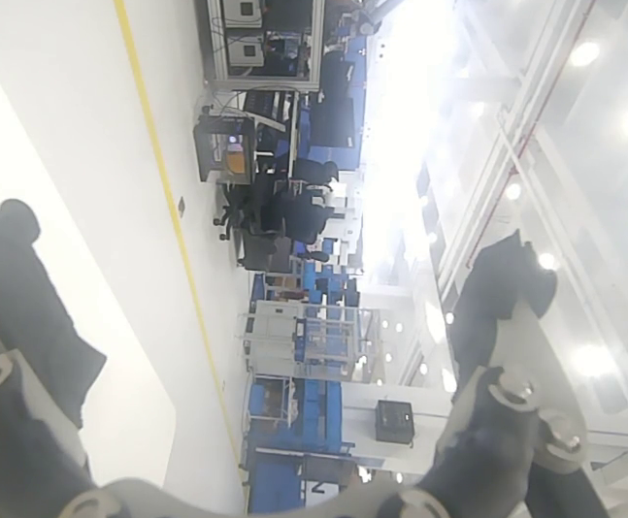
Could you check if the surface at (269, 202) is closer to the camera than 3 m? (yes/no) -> no
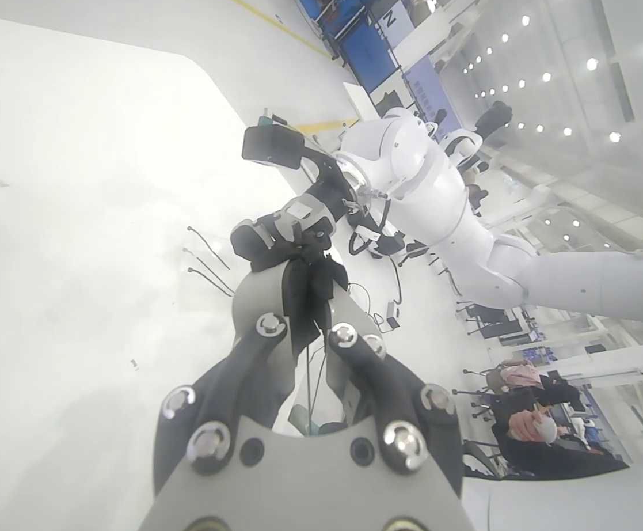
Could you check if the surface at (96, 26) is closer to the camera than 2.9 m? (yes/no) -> yes
